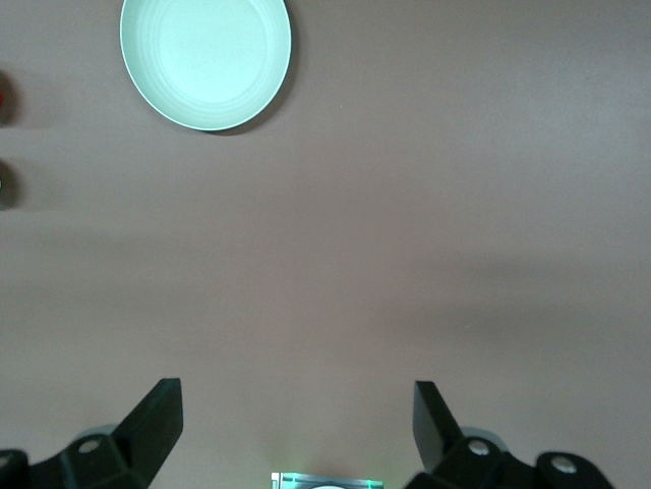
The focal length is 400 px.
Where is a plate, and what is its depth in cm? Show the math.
Position in the image: (206, 61)
Edges: (126, 65), (288, 65)
Size in the image = 288 - 126 = 162 px
Actual size: about 21.7 cm
Distance = focal length * actual size / size in the image = 400 * 21.7 / 162 = 53.6 cm
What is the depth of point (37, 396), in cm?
66.1
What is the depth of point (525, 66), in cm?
52.0
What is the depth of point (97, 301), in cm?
62.0
